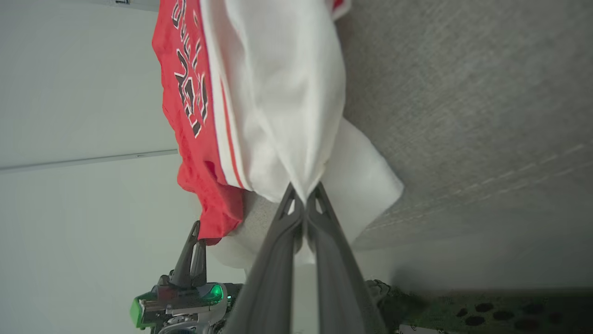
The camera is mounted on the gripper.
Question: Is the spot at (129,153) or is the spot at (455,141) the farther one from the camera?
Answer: the spot at (129,153)

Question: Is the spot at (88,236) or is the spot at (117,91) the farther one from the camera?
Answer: the spot at (88,236)

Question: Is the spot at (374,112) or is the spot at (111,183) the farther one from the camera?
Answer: the spot at (111,183)

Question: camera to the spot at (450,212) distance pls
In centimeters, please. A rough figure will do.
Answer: 11 cm

